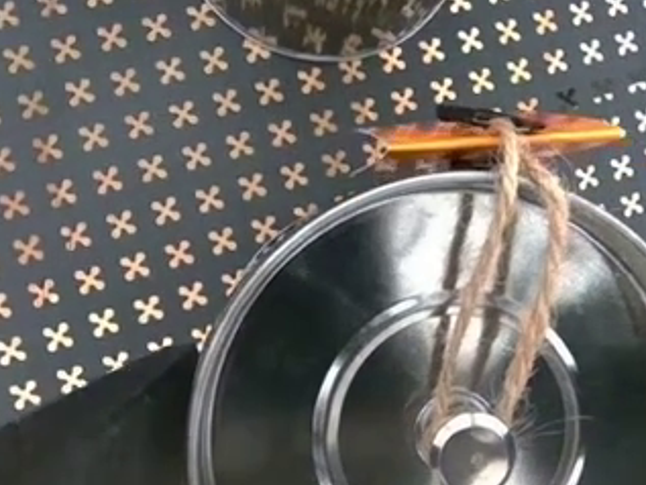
Question: Camera-to-silver tin @ (457, 382) range, in centimeters? Round it. Leave out the unit.
Answer: 9

Question: Point (261, 13) is how far from the camera, in centimeters? Round it. Leave out the unit.
Answer: 16

Question: Tell me the distance from the viewpoint to point (286, 430). [centimeters] Round it. Leave out the unit.
Answer: 9

Question: Need the closer of point (288, 459) and point (263, 178) to the camera.
Answer: point (288, 459)

Question: Tell me the distance from the viewpoint to point (618, 322). [centimeters] Round it. Leave out the unit.
Answer: 9

Question: I'm wondering how far the silver tin @ (457, 382) is from point (288, 459). [centimeters] Round it. Leave out the unit.
Answer: 3

Question: Say the depth of point (7, 406). [centimeters] Round it. Leave out the unit.
Answer: 17

